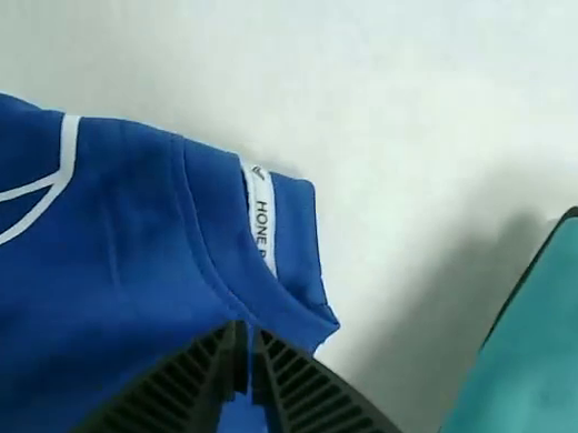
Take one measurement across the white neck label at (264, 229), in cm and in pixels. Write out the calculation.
Physical size ~ 3.6 cm
Edges: (256, 166), (270, 270)
Apparent size = sqrt((270 - 256)**2 + (270 - 166)**2) = 105 px
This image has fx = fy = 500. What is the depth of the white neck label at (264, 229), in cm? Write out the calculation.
Distance = focal length * physical size / apparent size = 500 * 3.6 / 105 = 17.1 cm
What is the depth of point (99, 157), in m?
0.162
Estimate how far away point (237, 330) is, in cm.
13.0
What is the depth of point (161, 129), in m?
0.167
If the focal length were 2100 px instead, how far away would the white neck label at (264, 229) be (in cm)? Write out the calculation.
Distance = focal length * physical size / apparent size = 2100 * 3.6 / 105 = 72.0 cm
